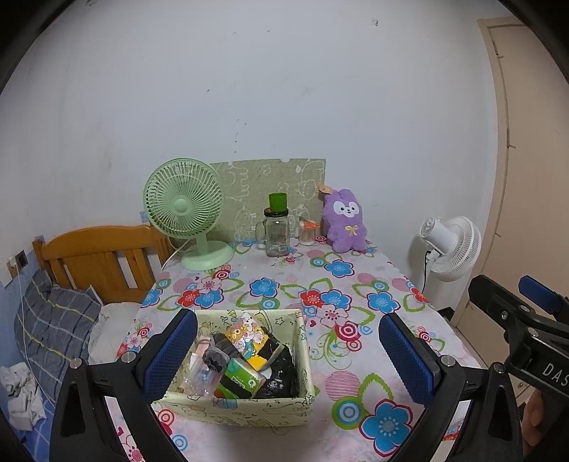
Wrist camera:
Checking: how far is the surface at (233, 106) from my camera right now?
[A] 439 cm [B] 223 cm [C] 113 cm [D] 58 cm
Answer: D
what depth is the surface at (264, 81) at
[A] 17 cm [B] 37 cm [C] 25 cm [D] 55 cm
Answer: D
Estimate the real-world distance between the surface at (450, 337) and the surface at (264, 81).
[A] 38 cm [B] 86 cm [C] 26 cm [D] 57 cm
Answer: B
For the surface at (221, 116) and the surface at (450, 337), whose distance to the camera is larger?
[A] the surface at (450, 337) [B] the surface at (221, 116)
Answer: B
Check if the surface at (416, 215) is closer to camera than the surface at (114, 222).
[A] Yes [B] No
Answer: B
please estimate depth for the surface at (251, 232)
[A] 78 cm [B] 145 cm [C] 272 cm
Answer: A
